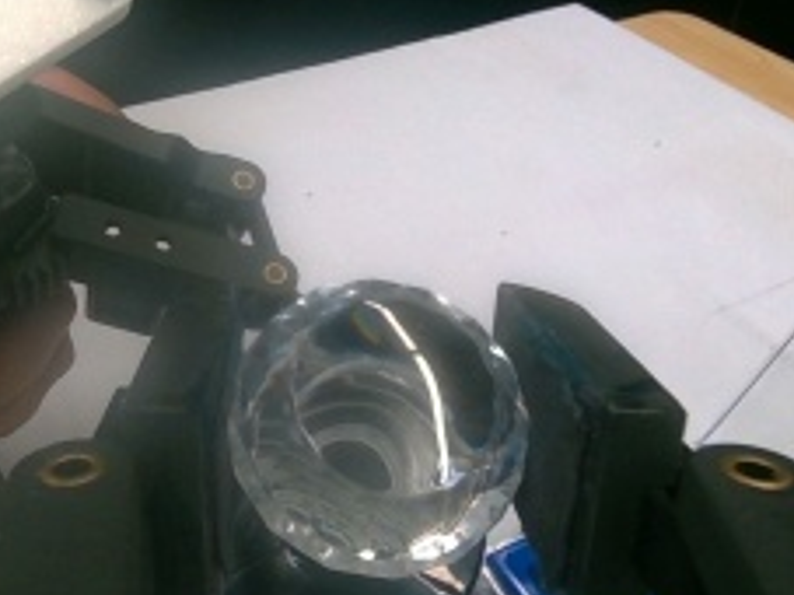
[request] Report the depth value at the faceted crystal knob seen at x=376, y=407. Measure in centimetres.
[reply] I'd say 9.1 centimetres.
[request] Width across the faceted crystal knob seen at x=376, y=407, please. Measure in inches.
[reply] About 1.3 inches, judging by the image.
